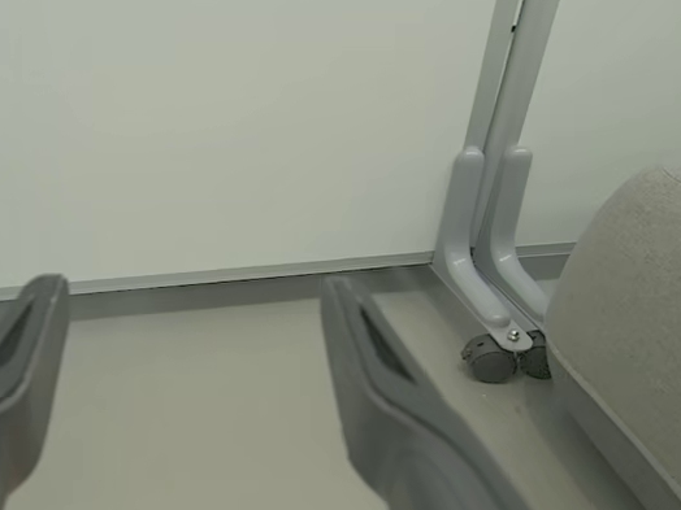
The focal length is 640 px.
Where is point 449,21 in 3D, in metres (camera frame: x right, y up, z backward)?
(0.123, 0.274, -0.800)

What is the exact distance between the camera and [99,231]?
772mm

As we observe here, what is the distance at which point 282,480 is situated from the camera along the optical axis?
684 mm

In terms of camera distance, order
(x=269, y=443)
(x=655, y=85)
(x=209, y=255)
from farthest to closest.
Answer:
(x=655, y=85)
(x=209, y=255)
(x=269, y=443)

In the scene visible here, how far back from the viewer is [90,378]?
29.91 inches

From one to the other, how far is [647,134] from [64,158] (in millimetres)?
785

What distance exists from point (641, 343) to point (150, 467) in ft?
1.600

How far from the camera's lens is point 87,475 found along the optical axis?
64.2 centimetres

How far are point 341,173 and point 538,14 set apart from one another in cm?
29.3

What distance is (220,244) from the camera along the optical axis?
0.848 m

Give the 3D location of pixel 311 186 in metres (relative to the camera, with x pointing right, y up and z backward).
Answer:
(-0.038, 0.090, -0.849)

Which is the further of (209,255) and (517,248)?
(517,248)

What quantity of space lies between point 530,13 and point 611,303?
37.0 centimetres

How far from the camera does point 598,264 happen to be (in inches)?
27.40

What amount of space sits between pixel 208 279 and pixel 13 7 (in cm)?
42.4

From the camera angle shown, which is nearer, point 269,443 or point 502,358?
point 269,443

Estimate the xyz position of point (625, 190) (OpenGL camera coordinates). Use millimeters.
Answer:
(265, 62, -689)

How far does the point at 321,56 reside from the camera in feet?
2.504

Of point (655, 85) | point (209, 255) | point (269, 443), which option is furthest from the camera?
point (655, 85)

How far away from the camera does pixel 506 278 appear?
949 millimetres

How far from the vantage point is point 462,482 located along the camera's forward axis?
0.080 metres

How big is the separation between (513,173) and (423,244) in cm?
15.0
